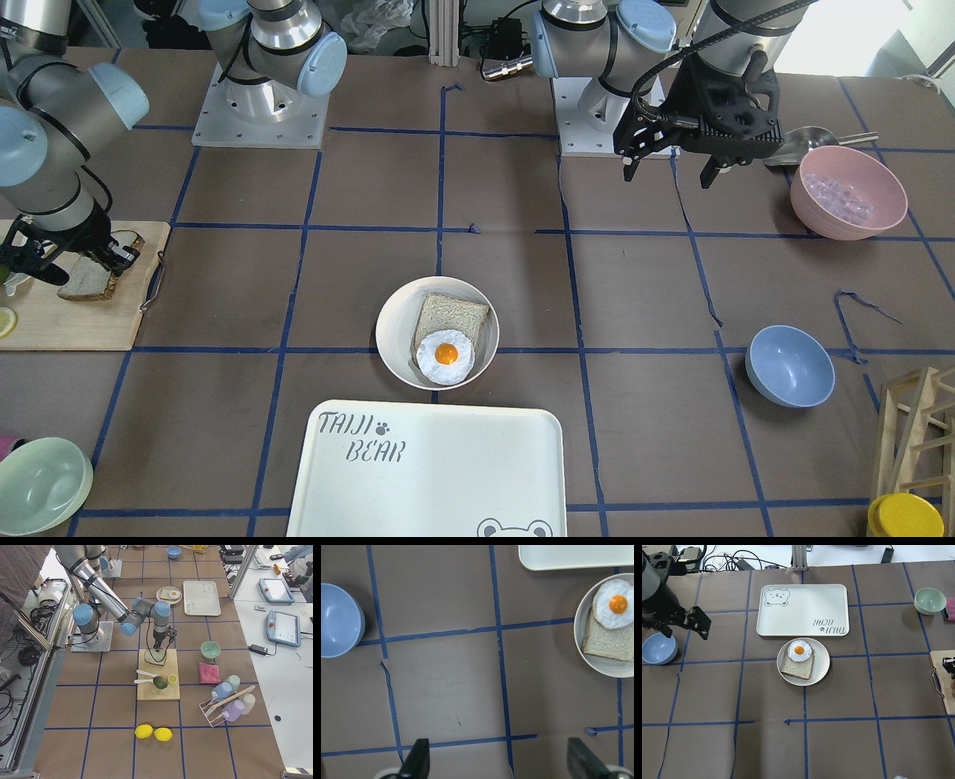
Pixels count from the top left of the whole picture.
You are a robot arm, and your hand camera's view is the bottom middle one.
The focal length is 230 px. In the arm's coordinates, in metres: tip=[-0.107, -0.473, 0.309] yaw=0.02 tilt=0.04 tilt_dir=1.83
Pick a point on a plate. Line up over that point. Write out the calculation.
Plate: pixel (609, 669)
Spot straight below the gripper: (487, 678)
Error right in the picture ≈ 0.246 m
Error up in the picture ≈ 0.014 m
Picture right, in the arm's axes = (cos(yaw), sin(yaw)) = (cos(0.02), sin(0.02)) = (1.000, 0.020)
Picture up, in the arm's axes = (-sin(yaw), cos(yaw)) = (-0.020, 1.000)
Move = error right · picture right + error up · picture up = 0.246 · (1.000, 0.020) + 0.014 · (-0.020, 1.000) = (0.246, 0.019) m
New position = tip + move = (-0.107, -0.473) + (0.246, 0.019) = (0.139, -0.454) m
Distance to move = √(0.246² + 0.019²) = 0.247 m
Already lined up (within 0.02 m)? 0.247 ≥ 0.02, so no
